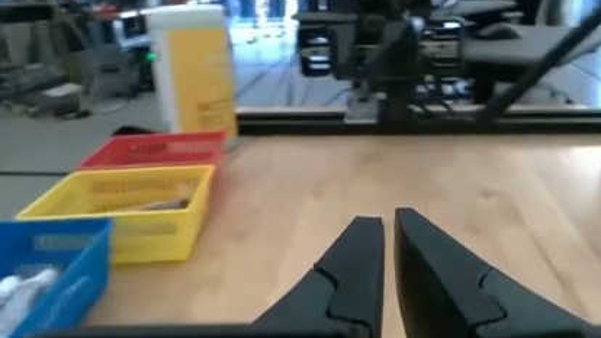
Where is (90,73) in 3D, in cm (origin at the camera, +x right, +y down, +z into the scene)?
(-169.6, -78.4, 392.6)

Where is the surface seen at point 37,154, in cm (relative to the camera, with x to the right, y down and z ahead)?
(-154.4, -9.1, 289.3)

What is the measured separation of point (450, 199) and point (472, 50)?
63.6cm

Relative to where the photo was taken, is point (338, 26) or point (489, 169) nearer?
point (338, 26)

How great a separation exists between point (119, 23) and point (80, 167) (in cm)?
381.7

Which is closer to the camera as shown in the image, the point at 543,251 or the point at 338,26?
the point at 543,251

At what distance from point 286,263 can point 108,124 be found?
10.633 ft

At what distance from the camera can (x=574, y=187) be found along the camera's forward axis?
0.517 metres

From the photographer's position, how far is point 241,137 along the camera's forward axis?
2.526ft

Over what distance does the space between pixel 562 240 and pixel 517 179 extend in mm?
137

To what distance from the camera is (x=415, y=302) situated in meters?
0.085

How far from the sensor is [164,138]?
2.019 ft

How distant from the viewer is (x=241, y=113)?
79.6 cm

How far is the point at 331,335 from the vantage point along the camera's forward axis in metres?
0.036

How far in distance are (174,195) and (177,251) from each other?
0.316 feet

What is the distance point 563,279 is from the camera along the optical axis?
1.216 ft

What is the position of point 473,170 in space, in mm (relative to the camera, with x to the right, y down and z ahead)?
(220, 2, 580)

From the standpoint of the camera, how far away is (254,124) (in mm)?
765

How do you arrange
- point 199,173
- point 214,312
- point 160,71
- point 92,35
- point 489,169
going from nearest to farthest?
point 214,312 < point 199,173 < point 489,169 < point 160,71 < point 92,35

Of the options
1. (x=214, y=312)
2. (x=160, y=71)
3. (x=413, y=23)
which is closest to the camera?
(x=214, y=312)

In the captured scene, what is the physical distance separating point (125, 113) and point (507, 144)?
3.346 meters

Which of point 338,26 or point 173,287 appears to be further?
point 338,26

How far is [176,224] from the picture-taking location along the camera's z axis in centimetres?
42.8
